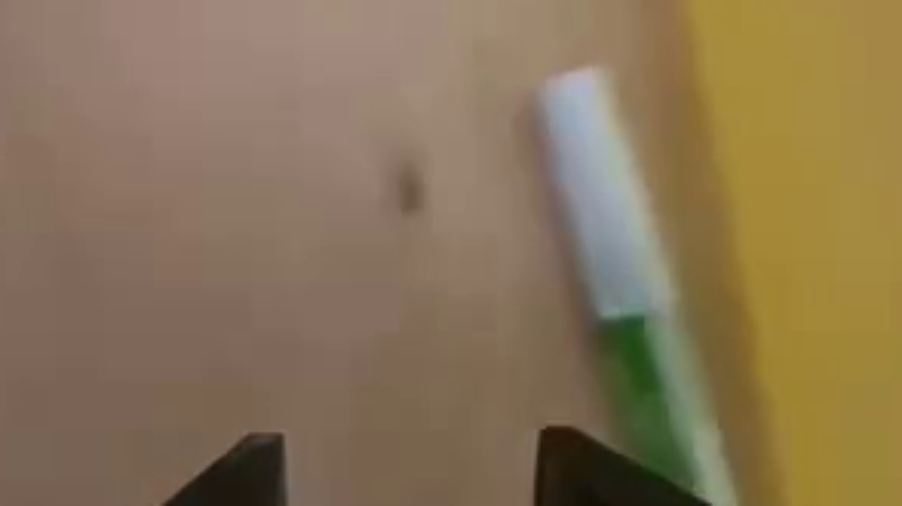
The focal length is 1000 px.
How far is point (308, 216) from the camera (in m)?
0.12
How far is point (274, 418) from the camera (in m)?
0.12
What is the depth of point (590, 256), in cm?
12.7
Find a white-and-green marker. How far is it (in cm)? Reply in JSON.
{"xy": [624, 295], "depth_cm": 12.8}
